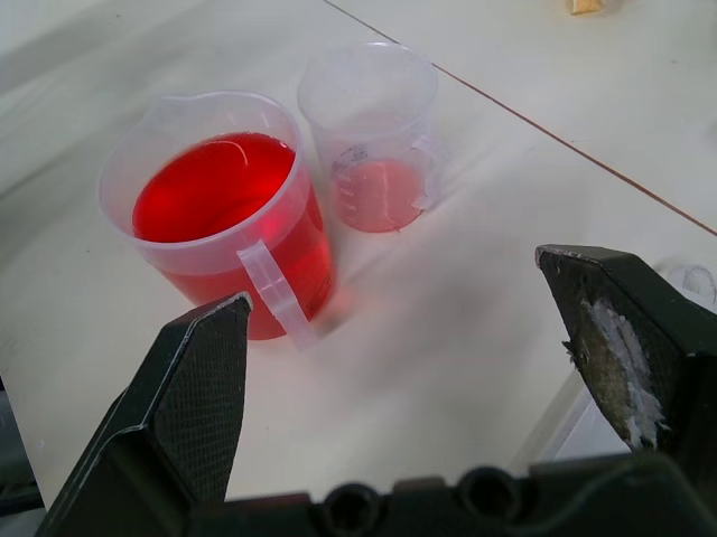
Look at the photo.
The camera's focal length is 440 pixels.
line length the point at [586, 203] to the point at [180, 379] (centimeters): 26
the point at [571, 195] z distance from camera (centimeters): 27
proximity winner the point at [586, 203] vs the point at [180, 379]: point at [180, 379]
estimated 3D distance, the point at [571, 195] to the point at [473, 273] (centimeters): 8
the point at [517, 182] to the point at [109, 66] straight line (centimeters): 36
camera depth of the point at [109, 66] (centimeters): 39
